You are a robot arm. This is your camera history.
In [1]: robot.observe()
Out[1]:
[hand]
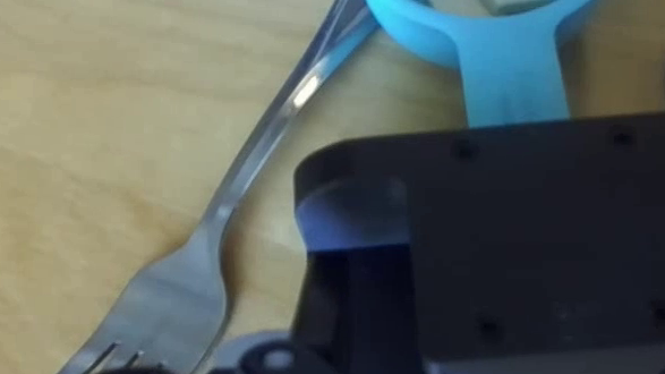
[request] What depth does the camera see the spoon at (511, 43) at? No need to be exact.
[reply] The camera sees the spoon at (511, 43) at a depth of 0.20 m.
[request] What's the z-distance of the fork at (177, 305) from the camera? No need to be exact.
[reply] The distance between the camera and the fork at (177, 305) comes out to 0.20 m.
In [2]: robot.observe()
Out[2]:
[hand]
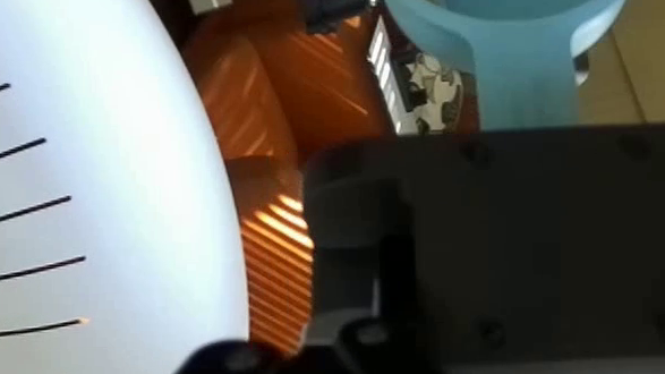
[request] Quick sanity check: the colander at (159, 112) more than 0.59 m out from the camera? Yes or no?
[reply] no
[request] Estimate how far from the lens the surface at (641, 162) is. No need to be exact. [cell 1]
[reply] From the look of it, the surface at (641, 162) is 0.14 m from the camera.
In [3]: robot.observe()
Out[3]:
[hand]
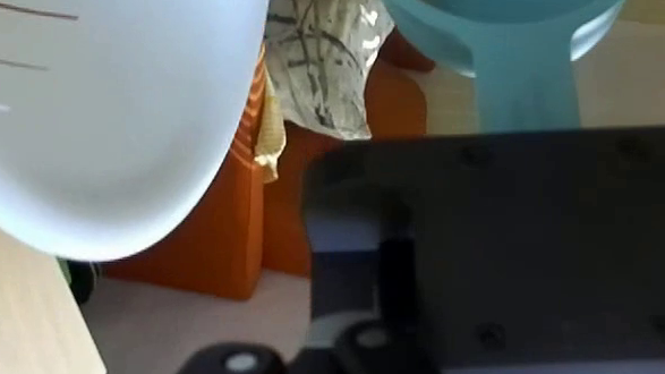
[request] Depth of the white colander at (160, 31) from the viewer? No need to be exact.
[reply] The estimated depth of the white colander at (160, 31) from the camera is 0.32 m.
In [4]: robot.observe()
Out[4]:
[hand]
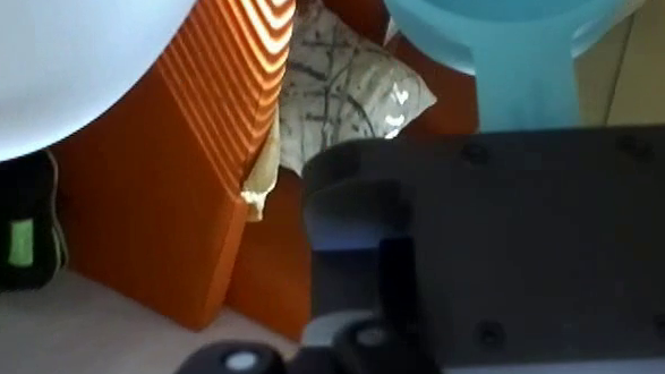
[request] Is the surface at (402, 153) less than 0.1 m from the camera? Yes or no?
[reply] no
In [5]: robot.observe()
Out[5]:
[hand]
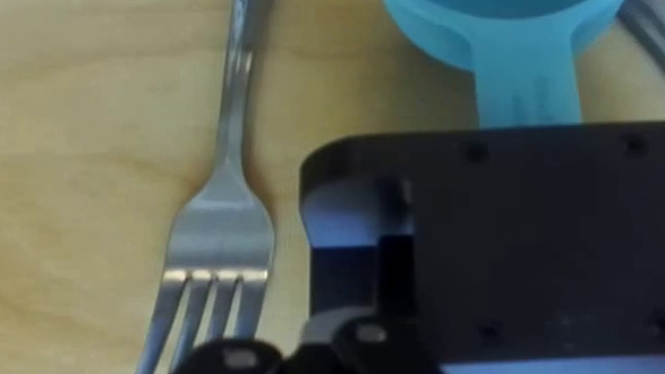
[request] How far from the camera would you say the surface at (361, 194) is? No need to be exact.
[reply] The surface at (361, 194) sits 0.16 m from the camera.
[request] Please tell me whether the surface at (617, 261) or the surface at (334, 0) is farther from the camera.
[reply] Comparing the surface at (617, 261) with the surface at (334, 0), the object at greater depth is the surface at (334, 0).
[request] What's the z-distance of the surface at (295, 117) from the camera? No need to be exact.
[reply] The camera is separated from the surface at (295, 117) by 0.23 m.
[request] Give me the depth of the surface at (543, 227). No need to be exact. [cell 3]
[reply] In camera coordinates, the surface at (543, 227) has a depth of 0.14 m.
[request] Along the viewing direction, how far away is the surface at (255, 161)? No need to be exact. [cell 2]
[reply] The surface at (255, 161) lies at roughly 1.04 m from the camera.
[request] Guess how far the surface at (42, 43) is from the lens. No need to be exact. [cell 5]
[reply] From the look of it, the surface at (42, 43) is 0.25 m from the camera.
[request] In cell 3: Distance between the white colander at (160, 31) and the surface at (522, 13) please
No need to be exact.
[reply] The white colander at (160, 31) and the surface at (522, 13) sit about 0.16 m from each other.
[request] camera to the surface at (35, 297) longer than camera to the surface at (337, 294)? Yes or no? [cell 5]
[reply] yes
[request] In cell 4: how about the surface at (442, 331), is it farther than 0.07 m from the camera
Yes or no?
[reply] yes
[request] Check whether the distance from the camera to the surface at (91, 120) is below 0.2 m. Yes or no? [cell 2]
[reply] no
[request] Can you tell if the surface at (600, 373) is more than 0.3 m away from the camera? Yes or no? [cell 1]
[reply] no
